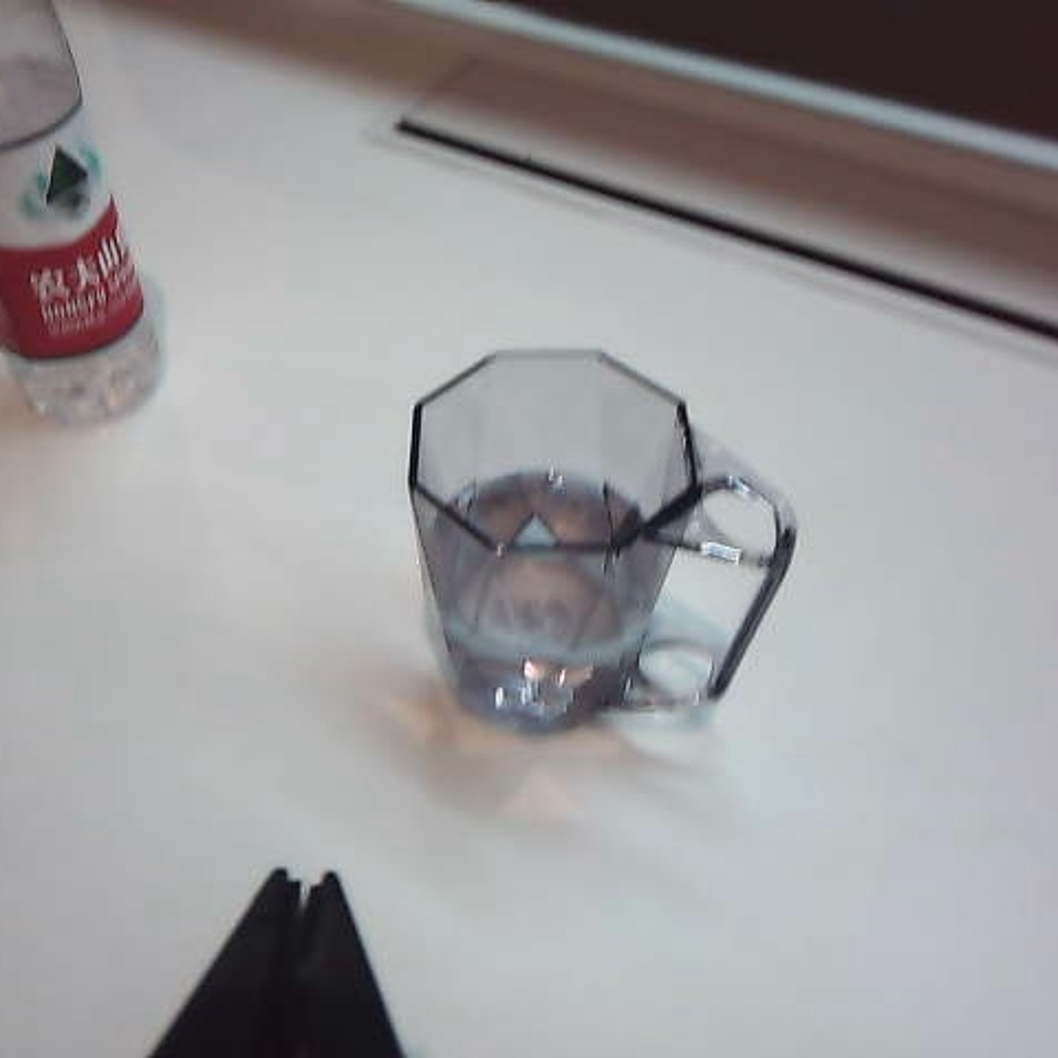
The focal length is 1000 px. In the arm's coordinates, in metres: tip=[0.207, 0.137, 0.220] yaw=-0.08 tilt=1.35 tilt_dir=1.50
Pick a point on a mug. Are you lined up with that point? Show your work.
Mug: pixel (563, 474)
Going straight down, the gripper lands: below the image
Offset right in the image ≈ 0.054 m
Offset up in the image ≈ 0.203 m
Image right, in the arm's axes = (cos(yaw), sin(yaw)) = (cos(-0.08), sin(-0.08)) = (0.997, -0.080)
Image up, in the arm's axes = (-sin(yaw), cos(yaw)) = (0.080, 0.997)
Move = offset right × image right + offset up × image up = 0.054 × (0.997, -0.080) + 0.203 × (0.080, 0.997) = (0.070, 0.198) m
Target = tip + move = (0.207, 0.137) + (0.070, 0.198) = (0.277, 0.335) m
Length of the move = √(0.070² + 0.198²) = 0.210 m
Lined up (within 0.02 m)? 0.210 ≥ 0.02, so no
